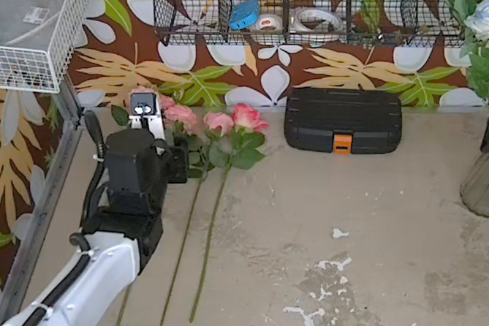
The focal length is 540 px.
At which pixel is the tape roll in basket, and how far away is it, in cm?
(313, 17), 99.8 cm
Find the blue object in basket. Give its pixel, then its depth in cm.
(244, 14), 96.4 cm
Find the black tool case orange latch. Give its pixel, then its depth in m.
(342, 121), 1.150 m
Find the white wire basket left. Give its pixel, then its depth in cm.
(12, 20), 86.5 cm
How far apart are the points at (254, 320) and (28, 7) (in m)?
0.652
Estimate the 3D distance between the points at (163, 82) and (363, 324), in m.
0.689
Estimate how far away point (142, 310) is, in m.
0.934
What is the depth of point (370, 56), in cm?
116.4
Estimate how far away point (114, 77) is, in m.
1.203
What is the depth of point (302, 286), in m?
0.961
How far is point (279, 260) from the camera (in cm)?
99.5
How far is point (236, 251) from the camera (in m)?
1.005
